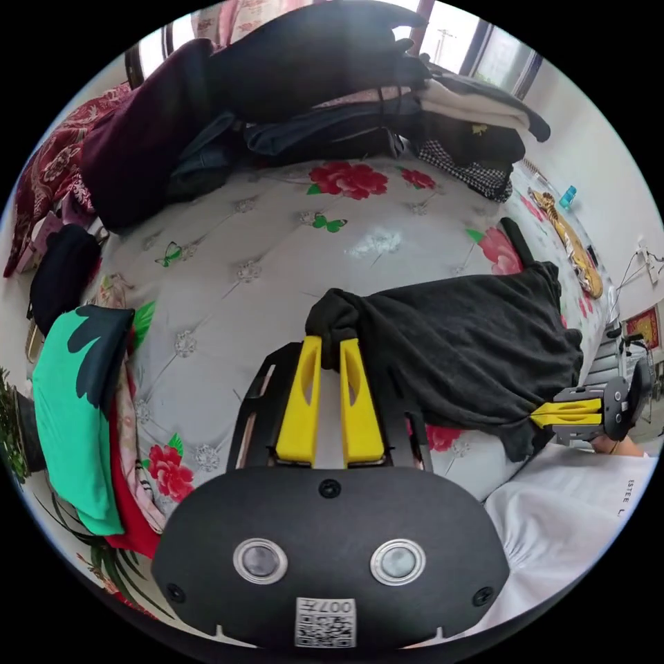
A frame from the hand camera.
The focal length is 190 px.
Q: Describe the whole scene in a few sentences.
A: A gripper with yellow fingers holds one end of a dark piece of clothing over a bed with a pale cover printed with red flowers and green butterflies. A second yellow-fingered gripper holds the garment at the right. Piles of clothes lie around the edges of the bed, with windows behind them.
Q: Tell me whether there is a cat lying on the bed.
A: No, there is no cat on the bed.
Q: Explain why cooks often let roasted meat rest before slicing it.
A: Resting helps the meat hold on to more of its juices when it is cut.
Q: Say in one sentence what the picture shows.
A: The picture shows a fisheye view of two yellow-fingered grippers handling a dark garment on a floral-patterned bed surrounded by clothes.
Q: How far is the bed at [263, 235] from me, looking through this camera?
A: 229 mm, roughly.
